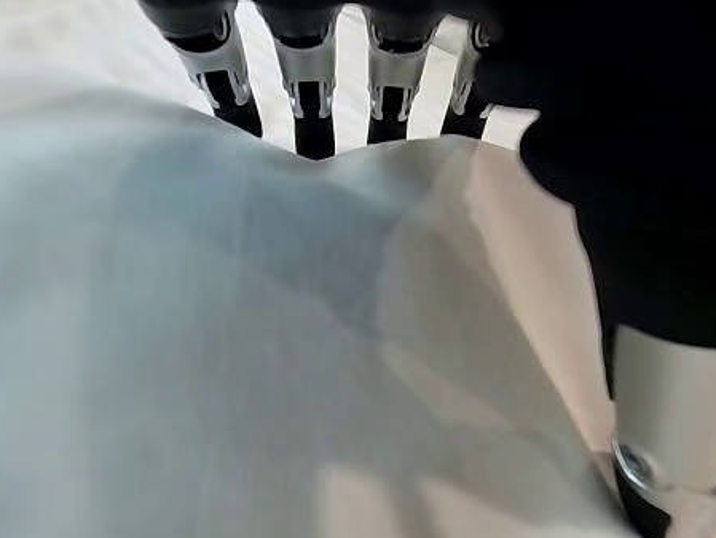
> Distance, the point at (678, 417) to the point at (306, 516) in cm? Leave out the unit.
7.2
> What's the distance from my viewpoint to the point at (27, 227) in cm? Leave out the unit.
13.4
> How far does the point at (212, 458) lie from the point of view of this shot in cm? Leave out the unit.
10.7
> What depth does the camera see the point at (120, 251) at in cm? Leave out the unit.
13.4
